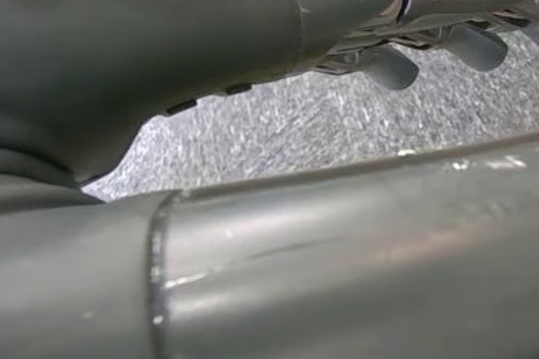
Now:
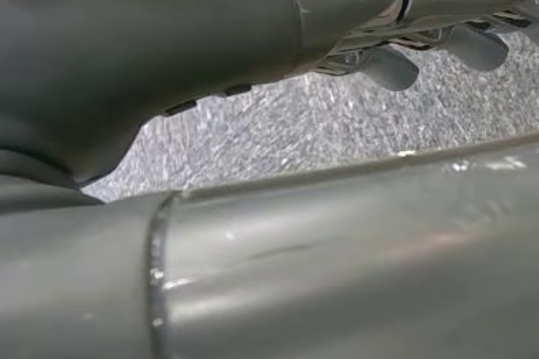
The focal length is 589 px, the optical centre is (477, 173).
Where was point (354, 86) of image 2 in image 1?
[390, 103]
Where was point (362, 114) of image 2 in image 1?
[399, 132]
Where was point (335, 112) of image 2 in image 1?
[371, 129]
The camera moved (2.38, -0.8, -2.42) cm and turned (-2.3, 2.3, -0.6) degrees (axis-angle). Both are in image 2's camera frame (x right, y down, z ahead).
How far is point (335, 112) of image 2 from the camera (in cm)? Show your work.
In image 1: (371, 129)
Lens distortion: small
Without the rotation = (371, 129) rotated by (2.3, -2.3, 0.6) degrees = (347, 103)
Parallax in x = 347 - 335 = 12 px
Pixels from centre = 347 - 477 = -130 px
Depth = (focal length × move right - pixels from centre × move ahead) / parallax = (589 × 2.38 - (-130) × (-2.42)) / 12 = (1401.82 - 314.6) / 12 = 1087.22 / 12 = 90.6 cm
